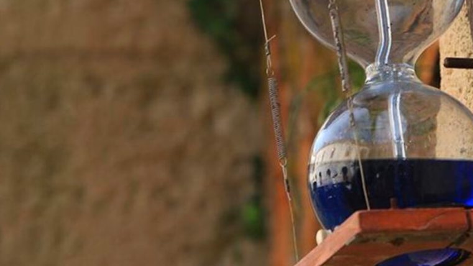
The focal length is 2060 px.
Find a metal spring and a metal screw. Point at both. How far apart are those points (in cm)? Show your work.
Metal spring: at (276, 118), depth ~ 132.9 cm
Metal screw: at (470, 63), depth ~ 134.7 cm
Gap across the image ~ 13.1 cm
Depth gap = 134.7 - 132.9 = 1.8 cm
Distance = sqrt(gap across the image**2 + depth gap**2) = sqrt(13.1**2 + 1.8**2) = 13.2 cm
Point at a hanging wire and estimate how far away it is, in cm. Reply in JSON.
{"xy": [340, 50], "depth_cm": 125.4}
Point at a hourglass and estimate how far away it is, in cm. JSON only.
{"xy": [385, 36], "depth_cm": 127.6}
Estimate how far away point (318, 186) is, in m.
1.247
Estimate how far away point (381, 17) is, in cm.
127.1
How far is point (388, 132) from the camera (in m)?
1.224
